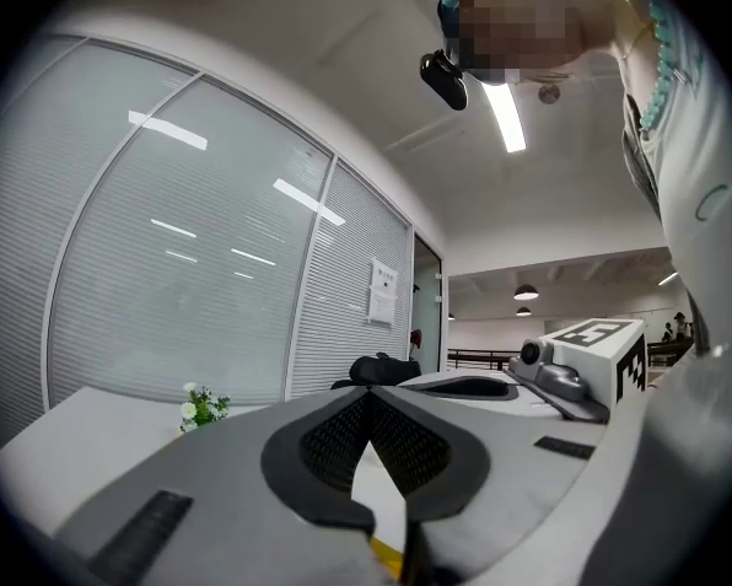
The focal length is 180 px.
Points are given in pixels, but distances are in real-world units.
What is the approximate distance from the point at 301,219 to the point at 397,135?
1.970m

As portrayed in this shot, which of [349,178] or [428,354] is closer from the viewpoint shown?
[349,178]

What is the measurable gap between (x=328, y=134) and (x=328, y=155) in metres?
0.253

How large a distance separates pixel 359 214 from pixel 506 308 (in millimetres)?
4987

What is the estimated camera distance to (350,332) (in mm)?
1197

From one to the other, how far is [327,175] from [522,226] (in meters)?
2.726

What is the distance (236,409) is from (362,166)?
1.915 m

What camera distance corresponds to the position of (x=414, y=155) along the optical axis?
7.026 ft

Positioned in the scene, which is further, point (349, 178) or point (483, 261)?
point (483, 261)

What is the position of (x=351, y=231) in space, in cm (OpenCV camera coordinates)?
(-10.3, -44.5, 130.0)

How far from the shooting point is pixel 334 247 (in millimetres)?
1170

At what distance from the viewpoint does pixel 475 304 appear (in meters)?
4.727

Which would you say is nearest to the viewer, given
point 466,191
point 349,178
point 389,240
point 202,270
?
point 202,270

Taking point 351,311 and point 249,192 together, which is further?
point 351,311

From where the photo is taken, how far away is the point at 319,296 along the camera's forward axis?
41.51 inches

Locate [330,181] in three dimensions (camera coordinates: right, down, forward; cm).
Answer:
(-25.1, -79.7, 119.2)

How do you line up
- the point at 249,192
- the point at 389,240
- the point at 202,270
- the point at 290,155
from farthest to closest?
the point at 389,240, the point at 290,155, the point at 249,192, the point at 202,270

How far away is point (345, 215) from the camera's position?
126.9cm

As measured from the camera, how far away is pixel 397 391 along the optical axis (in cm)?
10.1

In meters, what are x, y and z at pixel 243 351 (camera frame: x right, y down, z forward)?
(-0.544, 0.263, 0.722)

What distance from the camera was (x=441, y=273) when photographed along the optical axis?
257.0 cm

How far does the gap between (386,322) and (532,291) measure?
345.5cm

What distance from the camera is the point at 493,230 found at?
7.831 feet
